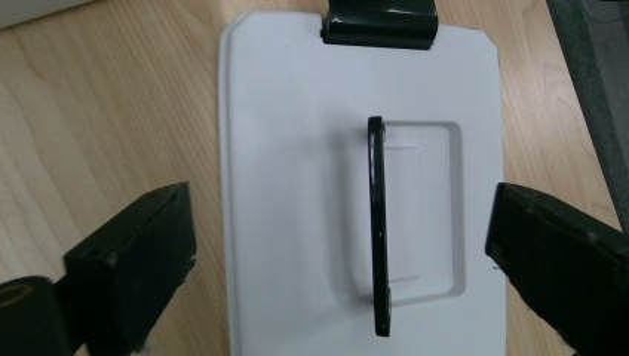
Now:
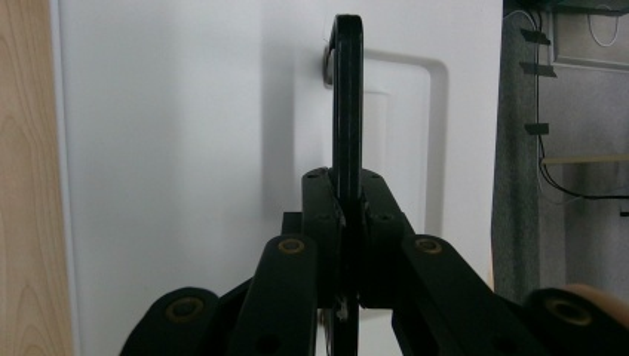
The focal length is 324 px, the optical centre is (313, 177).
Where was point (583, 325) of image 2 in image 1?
on the gripper
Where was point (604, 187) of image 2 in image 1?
out of view
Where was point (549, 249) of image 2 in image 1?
[618, 83]
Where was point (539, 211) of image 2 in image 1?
[593, 41]
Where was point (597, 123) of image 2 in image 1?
out of view
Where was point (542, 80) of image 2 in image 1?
out of view
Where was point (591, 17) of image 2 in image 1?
out of view
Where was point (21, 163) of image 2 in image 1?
out of view
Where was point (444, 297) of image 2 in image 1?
on the gripper
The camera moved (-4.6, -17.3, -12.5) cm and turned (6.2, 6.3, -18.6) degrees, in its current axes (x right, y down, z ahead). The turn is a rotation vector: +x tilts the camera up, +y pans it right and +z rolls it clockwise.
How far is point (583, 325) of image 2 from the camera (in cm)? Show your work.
Match in image 1: it moves with the camera, so can't triangulate
Depth ≈ 5.5 cm
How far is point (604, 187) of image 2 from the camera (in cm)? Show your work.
Match in image 1: out of view, so can't triangulate
Depth ≈ 147.3 cm
